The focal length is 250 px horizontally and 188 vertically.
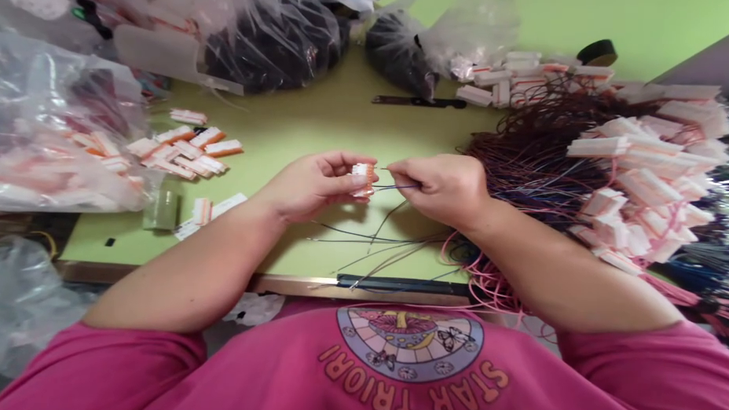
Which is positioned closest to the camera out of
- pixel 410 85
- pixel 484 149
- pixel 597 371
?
pixel 597 371

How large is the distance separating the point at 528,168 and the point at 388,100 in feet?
0.81

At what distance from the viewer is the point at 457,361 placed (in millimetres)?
182

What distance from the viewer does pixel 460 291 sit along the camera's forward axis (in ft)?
0.99

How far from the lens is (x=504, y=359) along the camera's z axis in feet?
0.60

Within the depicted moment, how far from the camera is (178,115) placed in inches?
14.08

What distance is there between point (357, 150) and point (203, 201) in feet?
0.73

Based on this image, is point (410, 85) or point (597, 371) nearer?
point (597, 371)

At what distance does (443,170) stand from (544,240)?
132mm

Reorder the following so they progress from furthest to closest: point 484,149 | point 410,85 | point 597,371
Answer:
point 410,85
point 484,149
point 597,371

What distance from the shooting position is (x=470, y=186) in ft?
0.67

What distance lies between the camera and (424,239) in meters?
0.31

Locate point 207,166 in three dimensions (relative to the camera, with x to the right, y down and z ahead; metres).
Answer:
(-0.206, -0.067, 0.330)

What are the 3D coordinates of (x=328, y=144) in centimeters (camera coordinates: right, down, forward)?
(-5.2, -11.6, 36.5)

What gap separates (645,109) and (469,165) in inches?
13.17

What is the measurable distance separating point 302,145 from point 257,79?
0.452ft

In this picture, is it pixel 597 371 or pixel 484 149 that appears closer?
pixel 597 371

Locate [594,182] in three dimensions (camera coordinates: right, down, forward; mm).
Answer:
(242, -30, 260)

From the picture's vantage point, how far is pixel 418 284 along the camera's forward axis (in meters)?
0.30

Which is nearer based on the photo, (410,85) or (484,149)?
(484,149)

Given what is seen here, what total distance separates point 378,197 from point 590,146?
0.785 ft

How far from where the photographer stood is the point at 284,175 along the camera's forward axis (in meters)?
0.24

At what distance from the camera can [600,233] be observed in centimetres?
22.0
